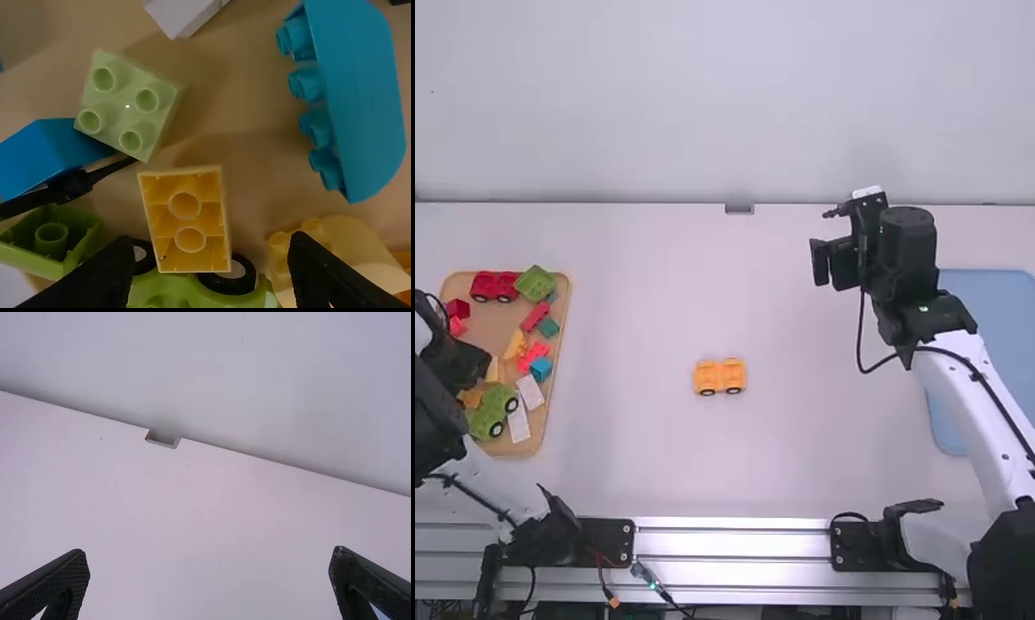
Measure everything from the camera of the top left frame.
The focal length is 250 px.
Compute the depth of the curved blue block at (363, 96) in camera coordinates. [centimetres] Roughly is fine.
7 centimetres from the camera.
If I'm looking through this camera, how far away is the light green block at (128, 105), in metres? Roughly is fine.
Its depth is about 0.09 metres.
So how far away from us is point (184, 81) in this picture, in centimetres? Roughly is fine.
That's 11 centimetres.
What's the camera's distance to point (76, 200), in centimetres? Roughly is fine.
Around 13 centimetres.
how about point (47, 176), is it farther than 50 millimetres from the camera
yes
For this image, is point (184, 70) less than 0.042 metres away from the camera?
no
